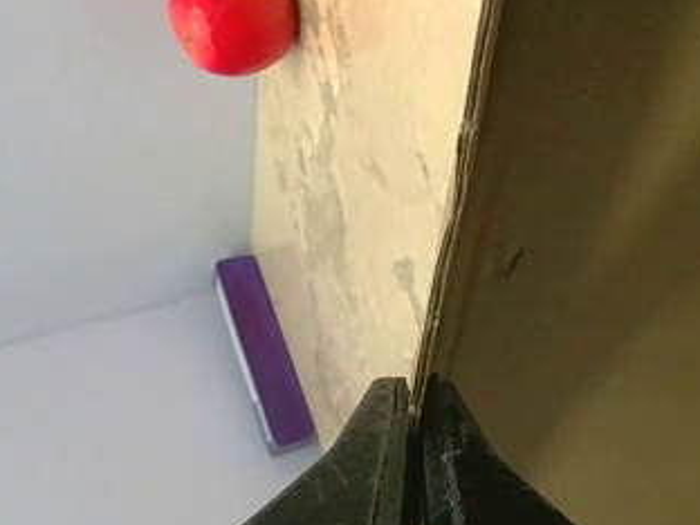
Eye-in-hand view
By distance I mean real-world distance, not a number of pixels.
- Kindly provide the distance between the point at column 315, row 339 and the point at column 149, row 66.
- 24.7 cm.
- Estimate depth: the point at column 566, row 261.
- 14.0 cm.
- How far is the point at column 252, row 483 from where the picture was taken?
- 82.6 cm.
- Find the depth of the point at column 348, row 353.
- 65.2 cm.
- Less than 40 cm between the lens and the point at column 149, row 66?
- No.
- Tell me the distance between the point at column 252, row 483 and the point at column 283, row 187.
- 29.5 cm.
- how far is it the point at column 490, row 458 to the point at column 566, row 261
- 4.5 cm.
- Is the gap between the camera and the point at column 283, row 187 smaller than 40 cm?
- No.
